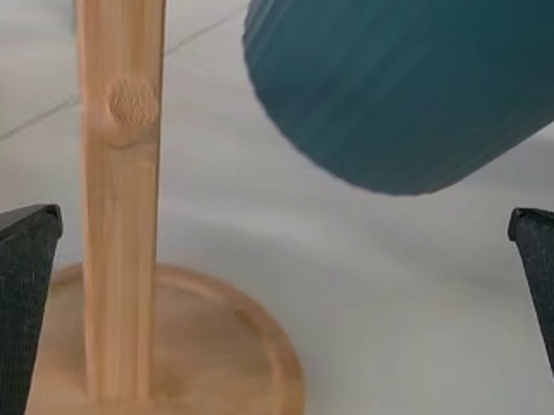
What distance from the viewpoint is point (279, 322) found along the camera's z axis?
0.897ft

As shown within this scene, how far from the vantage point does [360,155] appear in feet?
0.547

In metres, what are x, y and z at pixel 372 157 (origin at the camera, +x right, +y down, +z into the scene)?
(0.023, -0.012, 0.166)

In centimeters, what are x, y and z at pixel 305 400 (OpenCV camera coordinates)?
(0.9, 6.4, 23.1)

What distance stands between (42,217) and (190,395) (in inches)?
5.93

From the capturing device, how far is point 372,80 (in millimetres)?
145

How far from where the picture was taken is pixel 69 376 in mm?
231

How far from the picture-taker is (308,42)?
0.492 feet

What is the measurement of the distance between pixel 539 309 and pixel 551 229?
0.012 metres

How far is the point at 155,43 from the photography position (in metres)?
0.164

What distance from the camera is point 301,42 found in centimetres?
15.2

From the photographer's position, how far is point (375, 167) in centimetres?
17.0

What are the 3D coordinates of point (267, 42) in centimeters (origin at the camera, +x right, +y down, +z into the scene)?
(-0.2, -4.0, 16.3)

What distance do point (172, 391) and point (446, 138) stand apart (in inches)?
5.26

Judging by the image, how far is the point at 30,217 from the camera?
0.300ft
